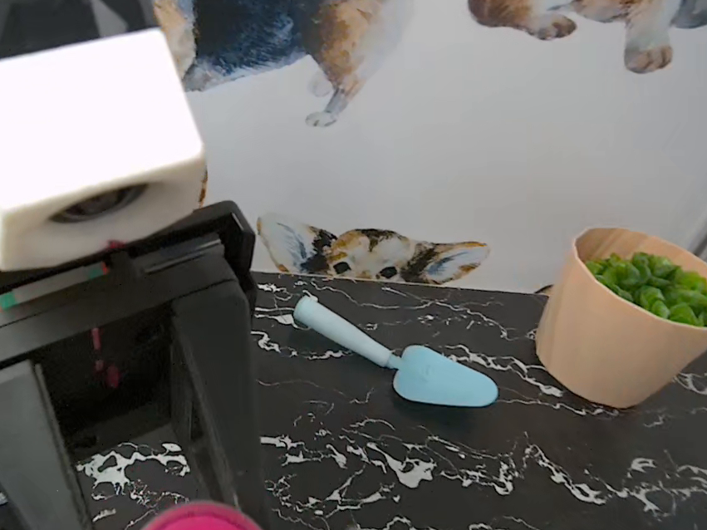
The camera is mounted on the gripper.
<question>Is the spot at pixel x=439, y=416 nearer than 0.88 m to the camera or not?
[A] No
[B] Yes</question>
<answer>[B] Yes</answer>
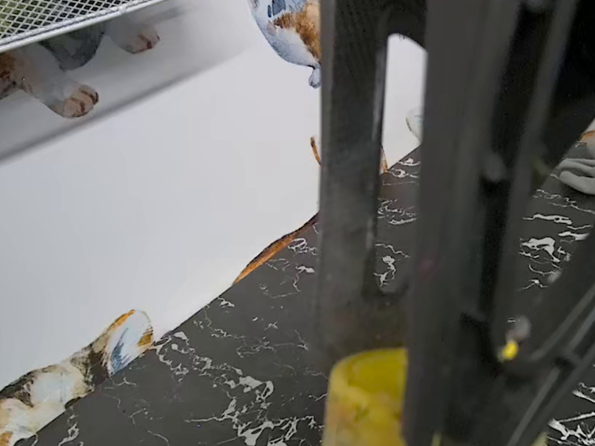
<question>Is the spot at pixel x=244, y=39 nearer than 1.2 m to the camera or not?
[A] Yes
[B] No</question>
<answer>[A] Yes</answer>
